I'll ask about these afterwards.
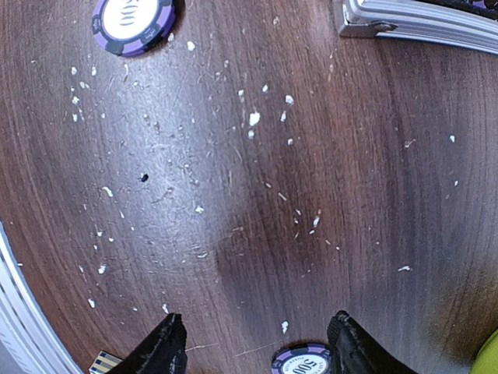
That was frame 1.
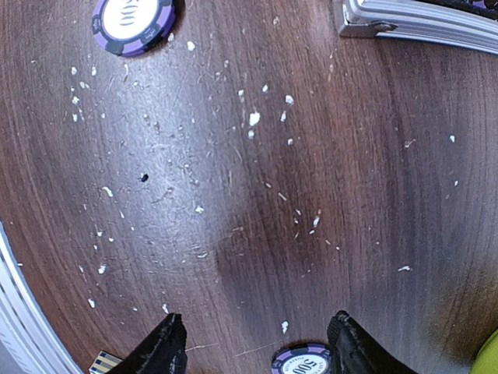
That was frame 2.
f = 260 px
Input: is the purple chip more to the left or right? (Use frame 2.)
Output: Left.
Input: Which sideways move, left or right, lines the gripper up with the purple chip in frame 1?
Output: Left.
